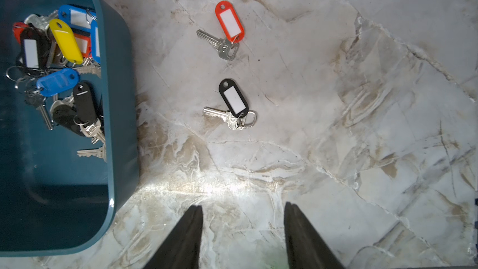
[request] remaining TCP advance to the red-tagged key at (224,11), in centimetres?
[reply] approx. 18.5 cm
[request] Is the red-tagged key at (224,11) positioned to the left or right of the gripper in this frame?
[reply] left
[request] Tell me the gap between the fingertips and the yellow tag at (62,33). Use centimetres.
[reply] approx. 25.8 cm
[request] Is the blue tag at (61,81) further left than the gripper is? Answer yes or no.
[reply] yes
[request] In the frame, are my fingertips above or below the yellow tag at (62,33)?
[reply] below
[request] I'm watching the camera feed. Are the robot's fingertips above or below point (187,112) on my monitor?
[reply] below
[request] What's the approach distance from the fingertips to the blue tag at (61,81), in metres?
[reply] approx. 0.147 m
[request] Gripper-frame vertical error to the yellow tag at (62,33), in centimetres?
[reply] 6.4 cm up
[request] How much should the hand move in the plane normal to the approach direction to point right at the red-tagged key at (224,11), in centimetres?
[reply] 2.6 cm to the left and 8.4 cm up
